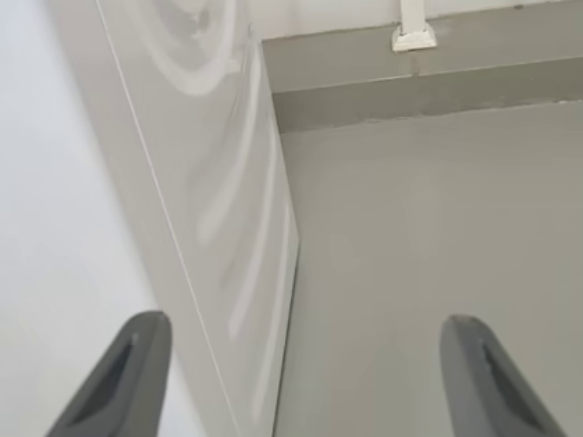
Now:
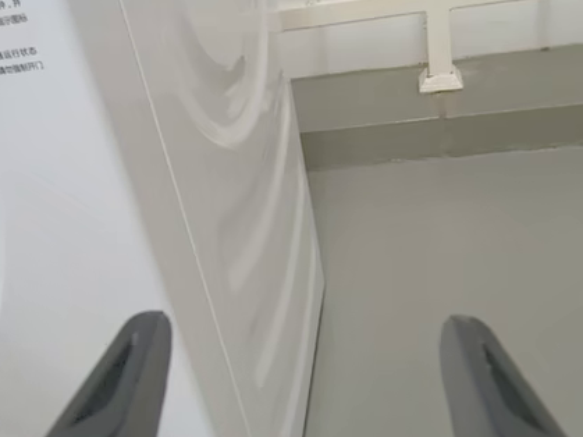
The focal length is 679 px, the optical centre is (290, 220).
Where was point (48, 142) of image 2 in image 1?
[4, 83]
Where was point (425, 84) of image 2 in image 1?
[398, 42]
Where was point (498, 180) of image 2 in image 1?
[472, 138]
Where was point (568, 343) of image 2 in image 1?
[540, 294]
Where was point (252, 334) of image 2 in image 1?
[224, 287]
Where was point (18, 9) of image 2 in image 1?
out of view
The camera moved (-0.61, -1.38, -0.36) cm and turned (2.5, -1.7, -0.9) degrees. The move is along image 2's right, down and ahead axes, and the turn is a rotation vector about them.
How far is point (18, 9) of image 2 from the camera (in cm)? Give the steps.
In image 1: out of view, so can't triangulate
Depth ≈ 26.9 cm
